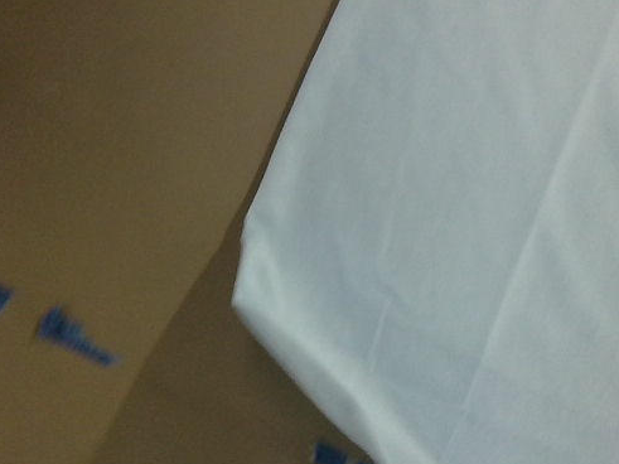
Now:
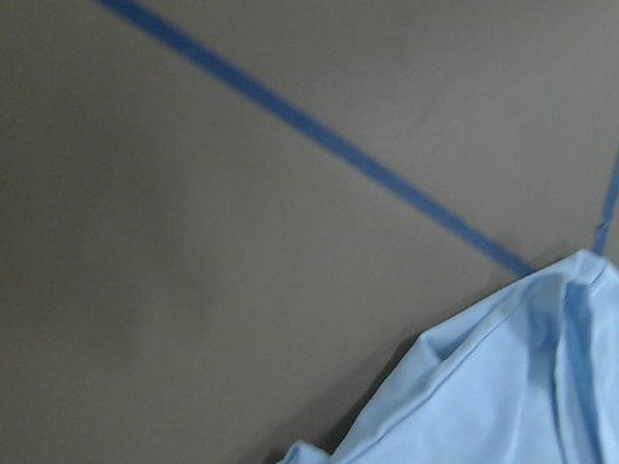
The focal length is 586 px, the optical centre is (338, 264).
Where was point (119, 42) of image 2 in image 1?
out of view
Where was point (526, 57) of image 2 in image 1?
out of view
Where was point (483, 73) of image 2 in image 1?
out of view
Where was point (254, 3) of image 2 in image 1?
out of view
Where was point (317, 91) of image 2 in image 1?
out of view
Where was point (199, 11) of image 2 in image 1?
out of view
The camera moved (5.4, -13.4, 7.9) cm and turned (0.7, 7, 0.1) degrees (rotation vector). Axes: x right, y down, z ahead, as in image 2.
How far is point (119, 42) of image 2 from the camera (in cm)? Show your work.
Match in image 1: out of view, so can't triangulate
Depth by eye ~ 22.8 cm
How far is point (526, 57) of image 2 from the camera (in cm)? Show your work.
Match in image 1: out of view, so can't triangulate
Depth by eye ~ 33.5 cm
